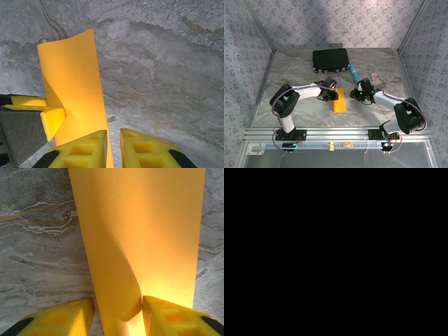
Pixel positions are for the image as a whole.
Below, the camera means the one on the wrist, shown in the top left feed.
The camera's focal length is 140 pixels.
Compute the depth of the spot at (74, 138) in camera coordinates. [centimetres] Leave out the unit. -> 18.5
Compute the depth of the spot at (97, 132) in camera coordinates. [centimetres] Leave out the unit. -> 8.6
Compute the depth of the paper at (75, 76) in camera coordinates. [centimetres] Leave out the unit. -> 16.7
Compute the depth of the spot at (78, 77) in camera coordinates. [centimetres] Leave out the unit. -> 16.4
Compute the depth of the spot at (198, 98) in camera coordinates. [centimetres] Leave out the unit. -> 9.4
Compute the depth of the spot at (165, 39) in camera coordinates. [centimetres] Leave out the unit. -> 10.1
